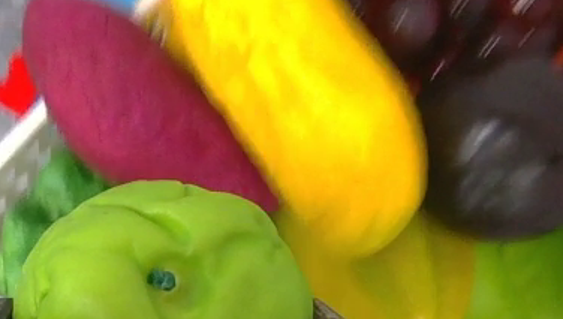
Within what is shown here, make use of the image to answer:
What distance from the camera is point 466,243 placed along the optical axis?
236mm

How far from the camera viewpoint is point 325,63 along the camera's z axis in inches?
7.64

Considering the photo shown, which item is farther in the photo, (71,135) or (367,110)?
(71,135)

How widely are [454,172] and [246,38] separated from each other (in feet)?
0.248

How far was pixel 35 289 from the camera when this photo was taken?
113 mm

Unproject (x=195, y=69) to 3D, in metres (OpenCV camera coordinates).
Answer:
(-0.030, -0.030, 0.221)

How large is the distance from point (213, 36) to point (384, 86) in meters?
0.053

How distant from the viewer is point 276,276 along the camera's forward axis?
0.407ft

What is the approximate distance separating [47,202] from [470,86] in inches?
5.84

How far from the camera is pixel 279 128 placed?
19.9cm

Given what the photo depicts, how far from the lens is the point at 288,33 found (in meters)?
0.195

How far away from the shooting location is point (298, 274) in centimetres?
13.1

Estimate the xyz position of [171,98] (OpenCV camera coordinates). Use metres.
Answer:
(-0.036, -0.020, 0.212)

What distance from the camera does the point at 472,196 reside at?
8.23 inches

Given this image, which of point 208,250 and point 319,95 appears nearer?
point 208,250

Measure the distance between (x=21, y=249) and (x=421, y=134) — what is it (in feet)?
0.459

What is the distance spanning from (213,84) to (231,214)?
0.094 m

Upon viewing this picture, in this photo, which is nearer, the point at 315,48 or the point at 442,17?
the point at 315,48

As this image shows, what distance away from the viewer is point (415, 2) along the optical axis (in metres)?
0.236

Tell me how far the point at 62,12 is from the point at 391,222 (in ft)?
0.423

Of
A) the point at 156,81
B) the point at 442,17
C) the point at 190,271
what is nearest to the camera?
the point at 190,271

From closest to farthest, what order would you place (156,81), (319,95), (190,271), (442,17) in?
(190,271)
(319,95)
(156,81)
(442,17)

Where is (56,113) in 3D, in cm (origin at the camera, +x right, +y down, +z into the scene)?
(-7.8, -1.6, 21.8)
